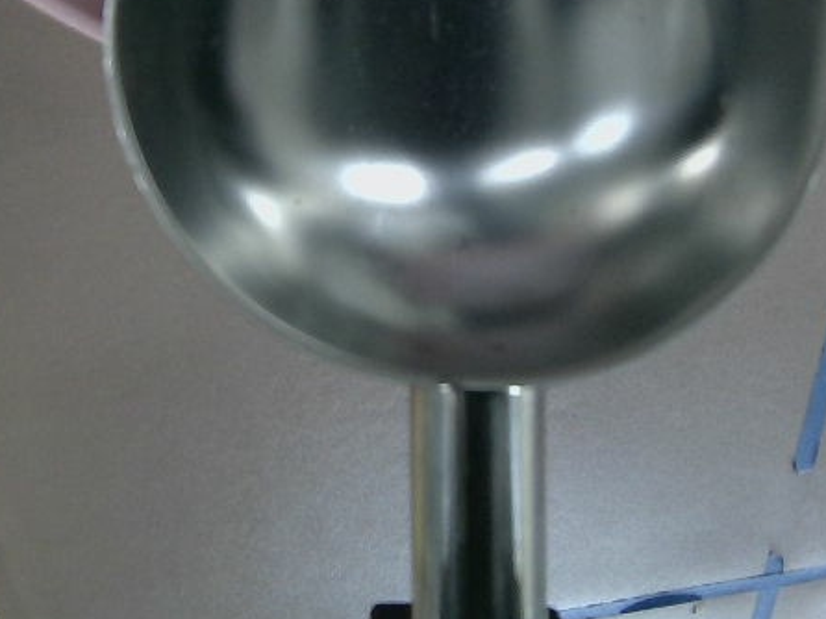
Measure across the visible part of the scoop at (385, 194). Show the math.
Actual span ≈ 8.9 cm
Opposite edges: (149, 194), (800, 194)
Span in pixels = 800 − 149 = 651 px
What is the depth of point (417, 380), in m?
0.111
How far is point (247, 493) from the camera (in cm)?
32.5
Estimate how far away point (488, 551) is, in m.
0.107
